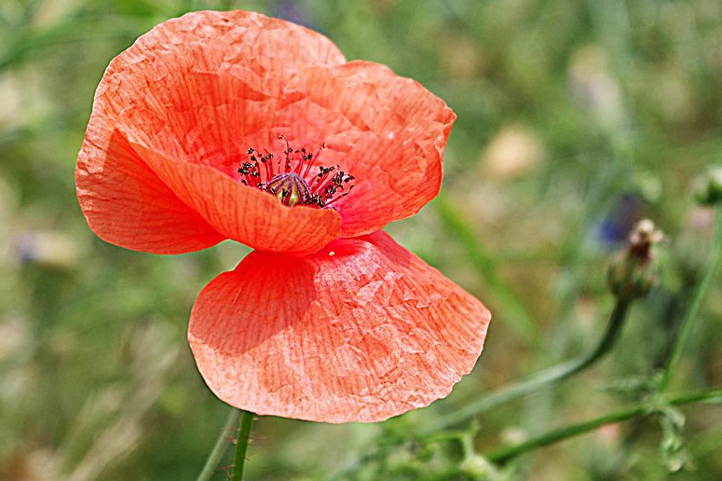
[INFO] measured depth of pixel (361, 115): 26.2cm
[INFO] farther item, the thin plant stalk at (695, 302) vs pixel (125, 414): pixel (125, 414)
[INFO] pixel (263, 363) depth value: 22.9cm
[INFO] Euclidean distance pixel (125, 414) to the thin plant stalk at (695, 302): 14.2cm
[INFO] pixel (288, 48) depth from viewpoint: 26.2cm
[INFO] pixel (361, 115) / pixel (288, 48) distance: 1.5cm
